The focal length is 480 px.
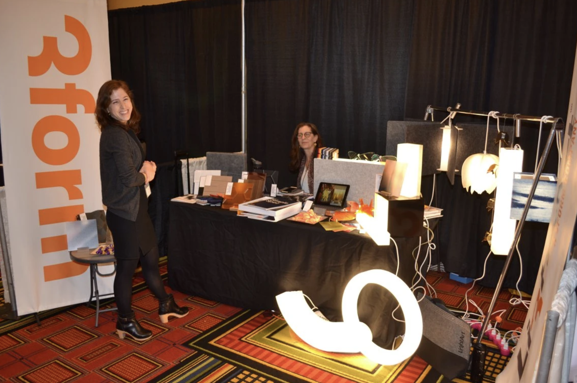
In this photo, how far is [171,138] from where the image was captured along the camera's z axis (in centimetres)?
579

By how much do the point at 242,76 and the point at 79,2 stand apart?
1.99m

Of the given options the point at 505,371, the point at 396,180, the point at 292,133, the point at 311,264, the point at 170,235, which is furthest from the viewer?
the point at 292,133

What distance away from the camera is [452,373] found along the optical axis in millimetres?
2498

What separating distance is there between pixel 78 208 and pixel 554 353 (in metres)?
2.97

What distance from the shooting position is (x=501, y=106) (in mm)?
3551

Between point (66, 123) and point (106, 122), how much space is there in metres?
0.76

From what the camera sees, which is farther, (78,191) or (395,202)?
(78,191)

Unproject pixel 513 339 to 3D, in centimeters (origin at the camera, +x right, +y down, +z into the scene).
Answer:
(133, 87, 286)

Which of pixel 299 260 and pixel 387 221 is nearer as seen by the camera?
pixel 387 221

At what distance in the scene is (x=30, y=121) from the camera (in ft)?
9.97

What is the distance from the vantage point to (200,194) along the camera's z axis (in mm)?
3572

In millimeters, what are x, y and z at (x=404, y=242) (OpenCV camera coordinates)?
(637, 277, 2652)

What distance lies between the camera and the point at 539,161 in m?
3.22

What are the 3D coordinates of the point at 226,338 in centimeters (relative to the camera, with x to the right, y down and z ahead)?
(-38, 89, 293)

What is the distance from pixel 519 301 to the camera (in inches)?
136

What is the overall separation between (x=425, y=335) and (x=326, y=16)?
9.37ft

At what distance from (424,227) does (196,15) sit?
3.57m

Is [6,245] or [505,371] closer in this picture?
[505,371]

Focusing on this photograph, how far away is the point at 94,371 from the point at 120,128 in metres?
1.30

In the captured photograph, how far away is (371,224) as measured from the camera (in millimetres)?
2617

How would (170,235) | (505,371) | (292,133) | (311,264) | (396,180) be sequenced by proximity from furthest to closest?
(292,133), (170,235), (311,264), (396,180), (505,371)

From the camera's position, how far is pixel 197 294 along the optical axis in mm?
3486
